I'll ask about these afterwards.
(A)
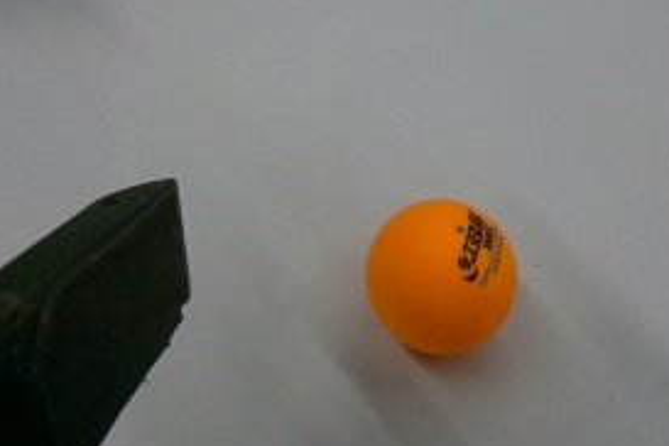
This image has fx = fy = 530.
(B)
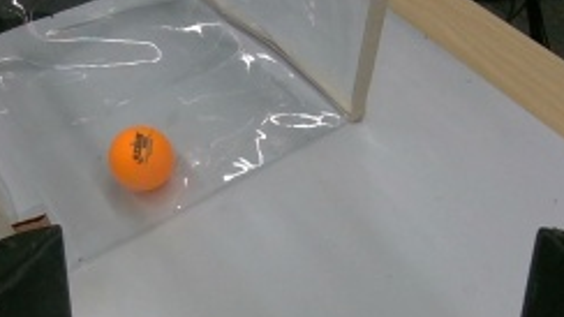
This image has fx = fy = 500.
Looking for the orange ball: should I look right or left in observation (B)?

left

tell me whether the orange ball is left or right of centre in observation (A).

right

